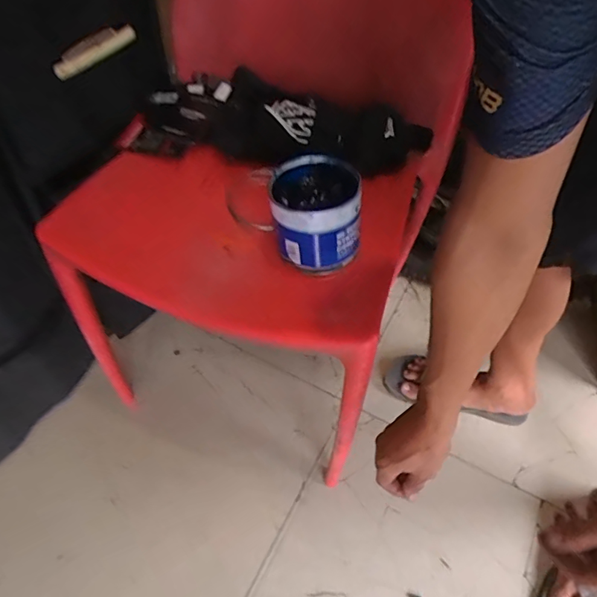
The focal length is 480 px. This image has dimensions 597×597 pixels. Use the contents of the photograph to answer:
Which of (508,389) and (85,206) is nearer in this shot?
(85,206)

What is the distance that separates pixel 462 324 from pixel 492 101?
197 mm

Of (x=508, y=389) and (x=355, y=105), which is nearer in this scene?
(x=355, y=105)

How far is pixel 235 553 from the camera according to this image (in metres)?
0.774

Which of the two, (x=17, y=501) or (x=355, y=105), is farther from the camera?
(x=17, y=501)

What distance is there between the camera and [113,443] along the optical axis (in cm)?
88.8

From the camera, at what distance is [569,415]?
92.6 cm

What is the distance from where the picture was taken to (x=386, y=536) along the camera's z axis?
78.7 centimetres

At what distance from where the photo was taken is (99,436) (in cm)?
89.0

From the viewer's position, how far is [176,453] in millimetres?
892

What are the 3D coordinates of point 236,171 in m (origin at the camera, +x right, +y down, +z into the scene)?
(-0.086, -0.176, 0.661)

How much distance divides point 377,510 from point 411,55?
0.718 meters

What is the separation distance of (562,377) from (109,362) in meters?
0.866

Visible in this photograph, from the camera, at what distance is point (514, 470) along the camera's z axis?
0.866 meters

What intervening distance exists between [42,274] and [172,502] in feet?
1.456

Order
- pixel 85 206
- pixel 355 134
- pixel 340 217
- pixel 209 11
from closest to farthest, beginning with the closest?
pixel 340 217 → pixel 85 206 → pixel 355 134 → pixel 209 11

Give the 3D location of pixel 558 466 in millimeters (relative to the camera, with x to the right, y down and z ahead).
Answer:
(472, 305, 864)

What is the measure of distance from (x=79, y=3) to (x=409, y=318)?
0.796 m

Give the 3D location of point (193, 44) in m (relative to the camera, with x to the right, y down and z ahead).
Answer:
(-0.164, -0.396, 0.744)

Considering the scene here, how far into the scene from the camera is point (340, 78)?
668 millimetres

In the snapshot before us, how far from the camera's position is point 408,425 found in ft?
1.846

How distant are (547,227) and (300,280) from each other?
0.911 ft

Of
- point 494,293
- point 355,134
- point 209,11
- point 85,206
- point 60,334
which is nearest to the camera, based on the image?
point 494,293
